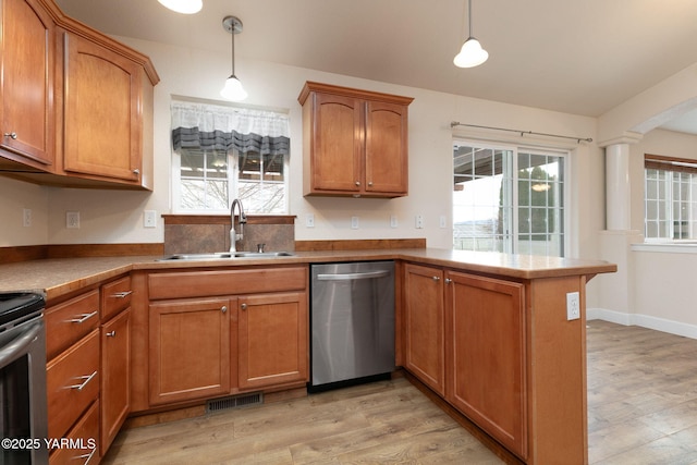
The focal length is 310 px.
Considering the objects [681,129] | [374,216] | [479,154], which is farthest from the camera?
[681,129]

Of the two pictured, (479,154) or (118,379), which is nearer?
(118,379)

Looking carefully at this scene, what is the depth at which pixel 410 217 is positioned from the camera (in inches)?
120

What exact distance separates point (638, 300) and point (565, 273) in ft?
10.9

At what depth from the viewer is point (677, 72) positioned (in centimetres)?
313

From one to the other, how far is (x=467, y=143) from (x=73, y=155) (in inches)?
129

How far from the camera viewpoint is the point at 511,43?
8.66ft

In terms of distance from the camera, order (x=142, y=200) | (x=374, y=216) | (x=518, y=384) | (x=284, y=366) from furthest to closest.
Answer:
(x=374, y=216) > (x=142, y=200) > (x=284, y=366) > (x=518, y=384)

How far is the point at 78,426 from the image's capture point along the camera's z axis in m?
1.20

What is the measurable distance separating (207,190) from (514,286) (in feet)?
7.52

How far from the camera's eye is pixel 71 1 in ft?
6.59

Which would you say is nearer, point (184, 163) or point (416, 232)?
point (184, 163)

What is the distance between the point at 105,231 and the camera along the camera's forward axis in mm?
2221

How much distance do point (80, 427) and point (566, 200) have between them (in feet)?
15.3

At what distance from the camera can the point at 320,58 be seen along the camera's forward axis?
8.60 ft

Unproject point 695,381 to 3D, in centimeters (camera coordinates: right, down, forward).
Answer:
(243, 105, 219)

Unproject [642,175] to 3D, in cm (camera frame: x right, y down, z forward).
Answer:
(376, -73, 401)

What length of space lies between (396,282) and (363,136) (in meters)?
1.16

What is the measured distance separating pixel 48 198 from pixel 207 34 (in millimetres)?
1598

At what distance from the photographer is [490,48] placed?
2.68m

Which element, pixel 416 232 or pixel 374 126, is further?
pixel 416 232

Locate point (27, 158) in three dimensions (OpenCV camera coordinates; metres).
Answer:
(-1.49, -0.34, 1.46)

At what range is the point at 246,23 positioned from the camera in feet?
7.39
